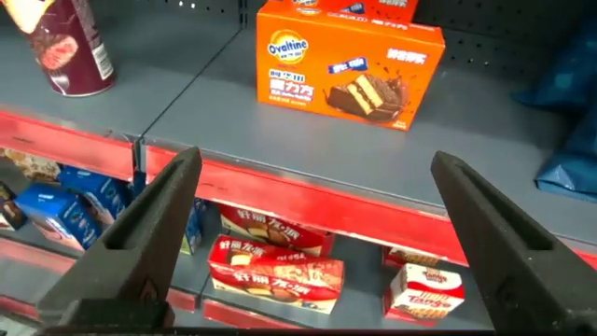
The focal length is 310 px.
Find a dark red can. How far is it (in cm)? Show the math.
Pixel: (54, 21)
Edge pixels: (35, 55), (93, 20)
Apparent span = √((93 − 35)² + (55 − 20)²) = 68 px
True span ≈ 6.6 cm
Distance from the camera = focal length × true span / apparent span = 310 × 6.6 / 68 = 30.1 cm
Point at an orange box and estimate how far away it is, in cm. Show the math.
Pixel: (347, 64)
Edge pixels: (256, 45), (430, 79)
Apparent span = √((430 − 256)² + (79 − 45)²) = 177 px
True span ≈ 17.9 cm
Distance from the camera = focal length × true span / apparent span = 310 × 17.9 / 177 = 31.4 cm
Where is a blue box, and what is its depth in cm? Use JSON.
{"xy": [52, 206], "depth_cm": 54.4}
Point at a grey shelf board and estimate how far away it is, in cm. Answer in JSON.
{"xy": [367, 160], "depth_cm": 31.1}
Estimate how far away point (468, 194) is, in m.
0.097
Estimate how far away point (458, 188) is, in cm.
10.4
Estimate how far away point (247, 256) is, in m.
0.524
